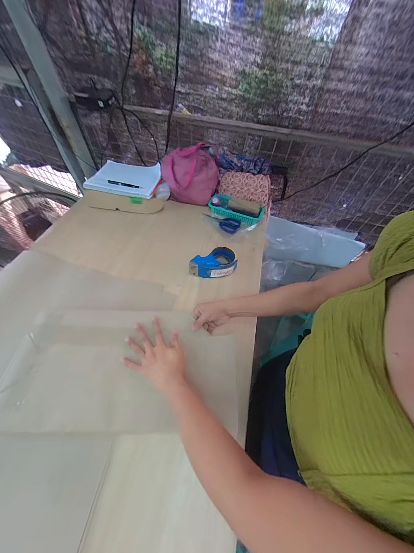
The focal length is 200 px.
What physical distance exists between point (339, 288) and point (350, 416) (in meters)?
0.256

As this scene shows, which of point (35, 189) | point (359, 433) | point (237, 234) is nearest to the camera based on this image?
point (359, 433)

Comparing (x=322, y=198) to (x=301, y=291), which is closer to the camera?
(x=301, y=291)

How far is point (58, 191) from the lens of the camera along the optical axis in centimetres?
140.6

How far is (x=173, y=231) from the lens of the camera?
2.804 feet

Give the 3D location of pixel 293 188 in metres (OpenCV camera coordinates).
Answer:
(0.486, -0.496, 1.114)

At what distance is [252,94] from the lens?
1049 millimetres

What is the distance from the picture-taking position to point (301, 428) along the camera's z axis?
26.4cm

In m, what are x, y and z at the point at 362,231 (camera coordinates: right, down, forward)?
(0.821, -0.235, 1.047)

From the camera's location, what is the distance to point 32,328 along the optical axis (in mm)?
510

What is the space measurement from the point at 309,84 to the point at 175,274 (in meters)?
1.212

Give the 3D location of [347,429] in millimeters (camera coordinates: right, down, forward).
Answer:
(125, 136, 176)

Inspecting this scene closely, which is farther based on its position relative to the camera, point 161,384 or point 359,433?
point 161,384

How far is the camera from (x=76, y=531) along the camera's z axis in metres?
0.427

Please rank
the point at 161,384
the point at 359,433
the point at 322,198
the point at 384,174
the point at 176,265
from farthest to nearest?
1. the point at 322,198
2. the point at 384,174
3. the point at 176,265
4. the point at 161,384
5. the point at 359,433

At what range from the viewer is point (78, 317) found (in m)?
0.530

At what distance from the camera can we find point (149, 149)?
1043 mm

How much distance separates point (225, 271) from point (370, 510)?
57.2 cm

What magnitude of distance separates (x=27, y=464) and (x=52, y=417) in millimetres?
280

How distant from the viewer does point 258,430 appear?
48.1 cm

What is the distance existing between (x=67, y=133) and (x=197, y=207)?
2.212 ft

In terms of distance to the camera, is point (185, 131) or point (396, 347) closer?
point (396, 347)

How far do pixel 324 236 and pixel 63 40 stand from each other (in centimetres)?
168.1
